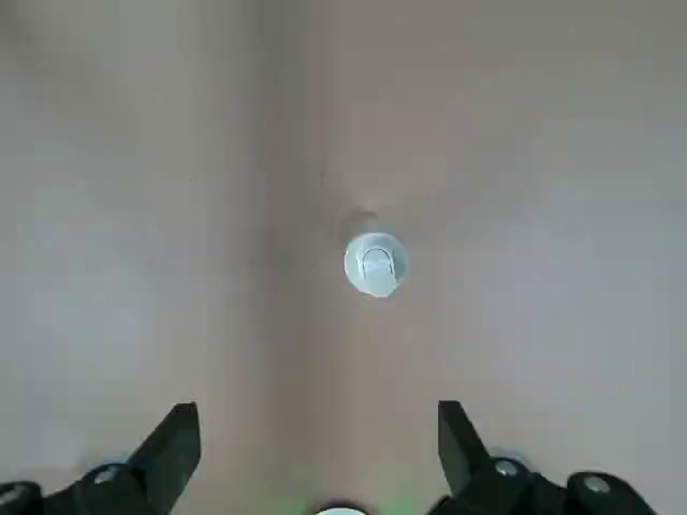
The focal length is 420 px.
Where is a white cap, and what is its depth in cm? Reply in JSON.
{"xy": [376, 262], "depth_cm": 36.7}
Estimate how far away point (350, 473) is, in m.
0.68
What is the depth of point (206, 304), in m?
0.63
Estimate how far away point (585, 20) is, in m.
0.55
